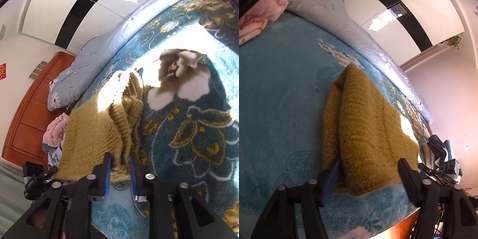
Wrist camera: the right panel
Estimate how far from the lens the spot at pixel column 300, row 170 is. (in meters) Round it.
0.12 m
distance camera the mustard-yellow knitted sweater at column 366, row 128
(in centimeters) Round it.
15 cm
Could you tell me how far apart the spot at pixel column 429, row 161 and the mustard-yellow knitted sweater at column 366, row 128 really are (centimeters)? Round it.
50 cm
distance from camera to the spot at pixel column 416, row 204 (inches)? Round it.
2 in
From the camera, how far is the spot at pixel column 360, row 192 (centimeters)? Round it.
10 cm
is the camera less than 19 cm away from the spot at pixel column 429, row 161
No
